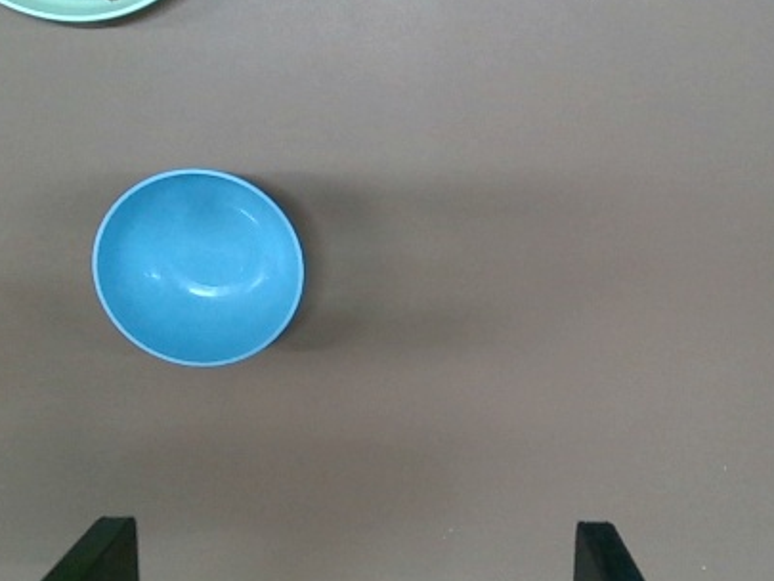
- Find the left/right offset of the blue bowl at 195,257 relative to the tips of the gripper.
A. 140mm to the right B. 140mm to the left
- B
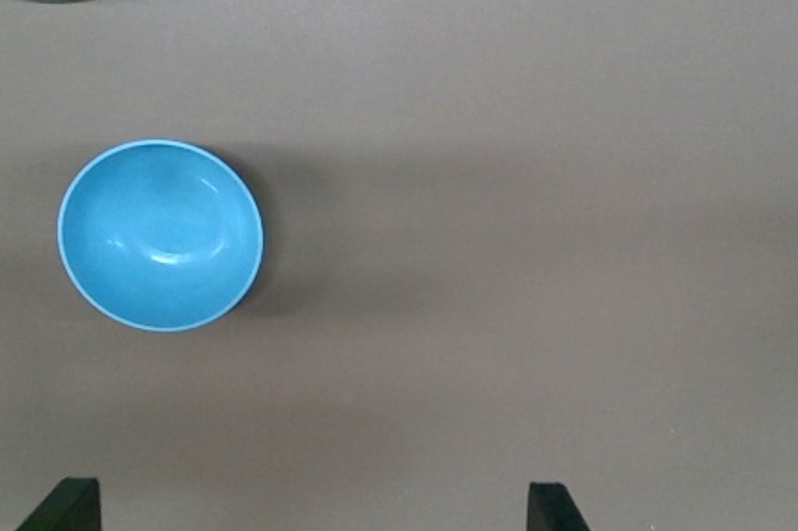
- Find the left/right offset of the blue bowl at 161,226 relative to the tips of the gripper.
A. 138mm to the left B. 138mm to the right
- A
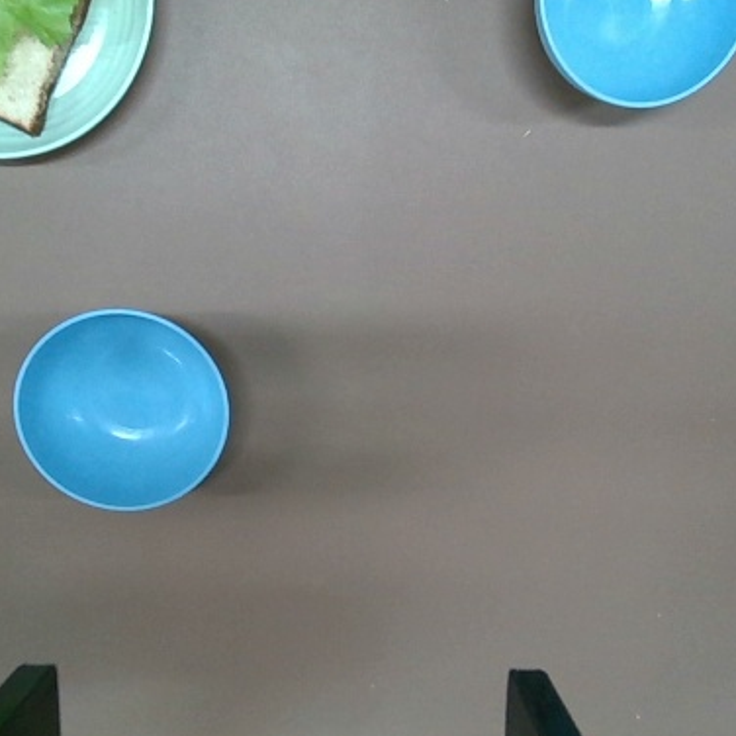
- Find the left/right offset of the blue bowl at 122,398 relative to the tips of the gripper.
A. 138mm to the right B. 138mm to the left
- B
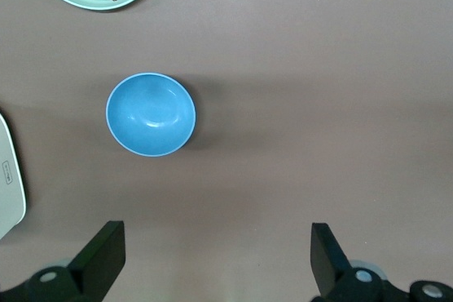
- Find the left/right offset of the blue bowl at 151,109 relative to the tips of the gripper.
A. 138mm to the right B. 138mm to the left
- B
